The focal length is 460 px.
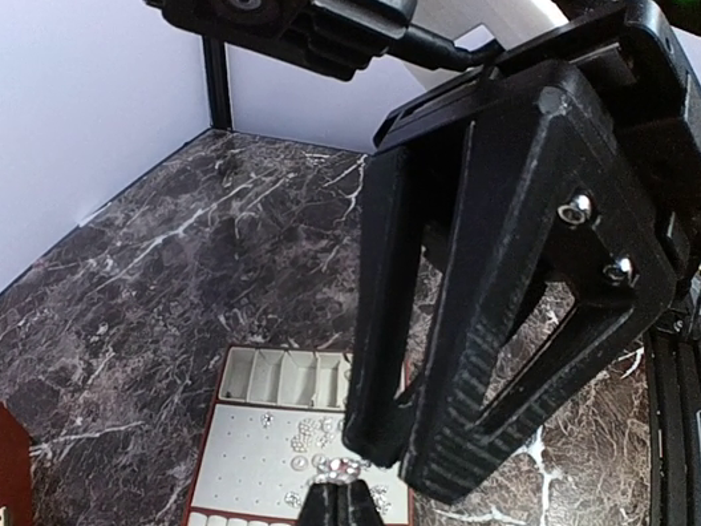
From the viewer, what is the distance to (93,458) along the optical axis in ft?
1.007

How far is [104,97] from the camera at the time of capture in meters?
0.558

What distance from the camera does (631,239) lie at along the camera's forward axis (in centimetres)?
8.8

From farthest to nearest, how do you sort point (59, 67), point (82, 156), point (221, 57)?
point (221, 57) > point (82, 156) > point (59, 67)

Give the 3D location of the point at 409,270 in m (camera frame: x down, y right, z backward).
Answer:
(0.002, 0.014, -0.110)

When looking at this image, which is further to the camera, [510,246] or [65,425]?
[65,425]

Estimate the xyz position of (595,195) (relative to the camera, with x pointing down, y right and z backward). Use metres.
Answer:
(-0.013, 0.050, -0.082)

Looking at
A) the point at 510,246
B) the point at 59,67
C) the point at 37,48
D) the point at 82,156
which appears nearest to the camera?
the point at 510,246

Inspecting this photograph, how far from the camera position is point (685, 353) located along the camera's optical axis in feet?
1.310

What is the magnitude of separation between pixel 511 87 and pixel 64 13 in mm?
605

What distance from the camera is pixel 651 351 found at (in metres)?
0.405

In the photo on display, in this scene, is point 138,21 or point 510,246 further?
point 138,21

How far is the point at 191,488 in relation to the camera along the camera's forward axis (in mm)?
278

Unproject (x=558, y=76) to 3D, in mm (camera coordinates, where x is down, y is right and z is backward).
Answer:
(-36, 41, -78)

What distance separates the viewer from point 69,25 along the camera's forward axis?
1.505 feet

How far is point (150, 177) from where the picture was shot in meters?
0.643

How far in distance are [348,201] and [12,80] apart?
1.514 ft

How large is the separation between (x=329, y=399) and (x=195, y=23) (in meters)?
0.306

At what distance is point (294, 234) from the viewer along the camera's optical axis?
54.0 cm

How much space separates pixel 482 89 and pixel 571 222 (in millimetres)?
36

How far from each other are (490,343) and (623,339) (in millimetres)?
42

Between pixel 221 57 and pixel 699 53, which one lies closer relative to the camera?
pixel 699 53

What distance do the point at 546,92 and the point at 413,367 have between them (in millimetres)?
343
